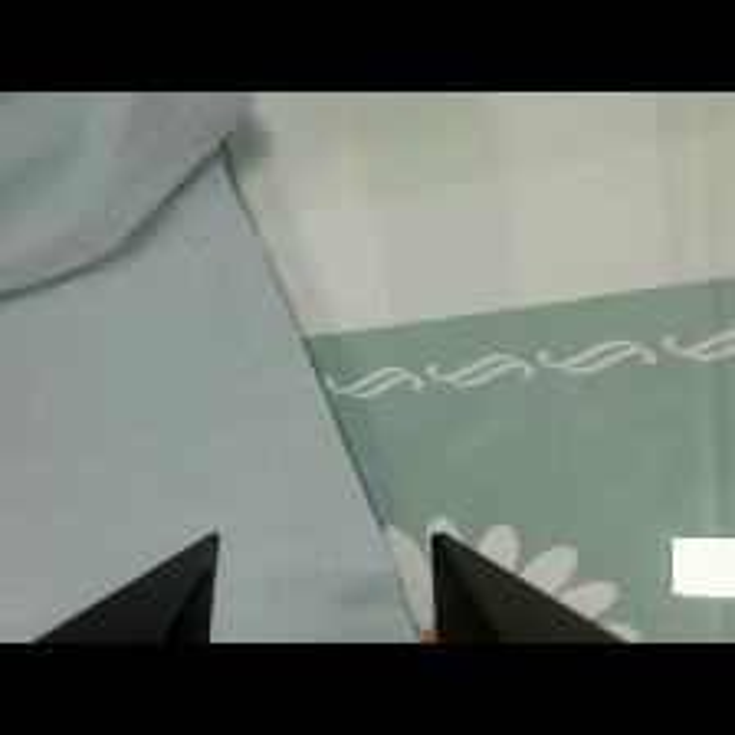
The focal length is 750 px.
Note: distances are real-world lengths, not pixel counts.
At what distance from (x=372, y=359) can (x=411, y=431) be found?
2.9cm

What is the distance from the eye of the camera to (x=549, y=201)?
0.218 m

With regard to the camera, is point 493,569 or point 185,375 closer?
point 493,569

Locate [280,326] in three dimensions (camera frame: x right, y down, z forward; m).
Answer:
(-0.013, -0.028, 0.259)

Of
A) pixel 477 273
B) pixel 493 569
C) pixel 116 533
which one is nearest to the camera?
pixel 493 569

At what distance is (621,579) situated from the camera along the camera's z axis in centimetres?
26.2

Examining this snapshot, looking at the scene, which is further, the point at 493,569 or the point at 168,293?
the point at 168,293

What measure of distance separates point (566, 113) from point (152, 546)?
0.229 metres

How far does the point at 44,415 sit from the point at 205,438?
0.072 m

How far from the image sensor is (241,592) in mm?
318

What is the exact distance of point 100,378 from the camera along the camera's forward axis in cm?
29.2

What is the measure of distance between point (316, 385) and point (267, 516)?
6.3 cm

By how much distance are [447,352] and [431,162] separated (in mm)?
60

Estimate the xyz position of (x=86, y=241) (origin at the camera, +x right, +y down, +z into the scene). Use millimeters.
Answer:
(-82, -59, 265)

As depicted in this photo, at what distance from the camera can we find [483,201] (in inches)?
8.76

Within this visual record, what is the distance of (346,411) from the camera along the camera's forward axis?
267 millimetres

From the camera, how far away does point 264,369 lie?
26.9 cm

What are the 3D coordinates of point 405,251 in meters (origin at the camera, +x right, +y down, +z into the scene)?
(0.027, -0.049, 0.236)

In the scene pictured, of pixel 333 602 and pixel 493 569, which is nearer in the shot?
pixel 493 569

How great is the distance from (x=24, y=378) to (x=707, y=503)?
9.99 inches

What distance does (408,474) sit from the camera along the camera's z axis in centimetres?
27.0

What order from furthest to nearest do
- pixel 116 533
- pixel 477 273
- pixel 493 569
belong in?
pixel 116 533, pixel 477 273, pixel 493 569

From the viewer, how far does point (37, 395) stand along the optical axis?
30.4cm
